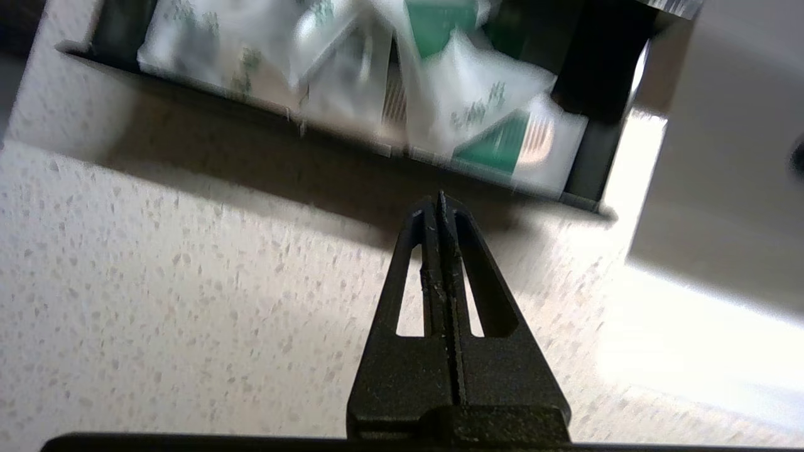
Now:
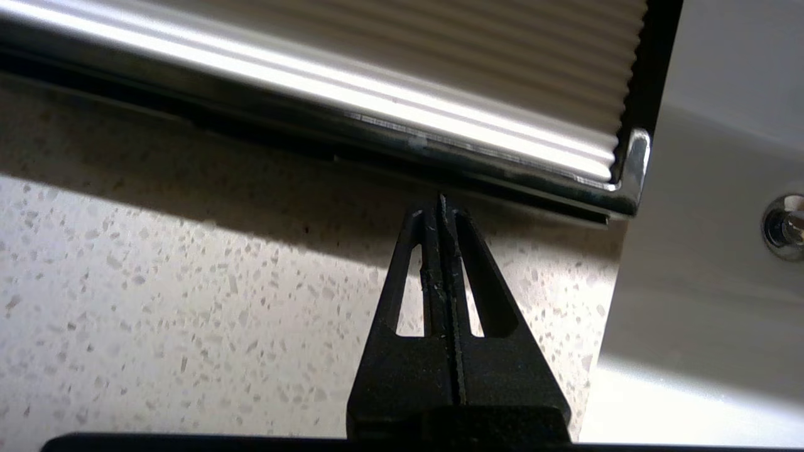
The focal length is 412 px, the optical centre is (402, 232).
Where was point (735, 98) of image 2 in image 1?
[776, 24]
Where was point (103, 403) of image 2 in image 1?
[235, 202]
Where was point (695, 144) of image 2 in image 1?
[732, 72]
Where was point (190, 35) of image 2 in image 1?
out of view
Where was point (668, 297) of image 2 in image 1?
[695, 212]
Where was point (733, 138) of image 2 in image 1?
[769, 68]
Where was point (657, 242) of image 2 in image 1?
[689, 161]
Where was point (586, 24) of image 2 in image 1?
out of view
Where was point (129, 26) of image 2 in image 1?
out of view
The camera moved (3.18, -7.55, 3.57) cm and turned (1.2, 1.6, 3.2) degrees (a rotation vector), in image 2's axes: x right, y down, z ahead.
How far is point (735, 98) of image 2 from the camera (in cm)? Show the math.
Match in image 1: (776, 24)
Lens distortion: small
Corrected for the turn = (776, 24) rotated by (-1.2, -1.6, -3.2) degrees = (740, 20)
Shift in y = 20 - 98 = -78 px
Pixels from centre = 20 - 232 = -212 px
Depth = (focal length · move down - pixels from centre · move ahead) / shift = (412 · (-7.55) - (-212) · 3.57) / (-78) = (-3110.6 - (-756.84)) / (-78) = -2353.76 / (-78) = 30.2 cm
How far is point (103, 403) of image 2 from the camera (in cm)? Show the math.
Match in image 1: (235, 202)
Lens distortion: small
Corrected for the turn = (235, 202) rotated by (-1.2, -1.6, -3.2) degrees = (220, 220)
Shift in y = 220 - 403 = -183 px
Pixels from centre = 220 - 232 = -12 px
Depth = (focal length · move down - pixels from centre · move ahead) / shift = (412 · (-7.55) - (-12) · 3.57) / (-183) = (-3110.6 - (-42.84)) / (-183) = -3067.76 / (-183) = 16.8 cm
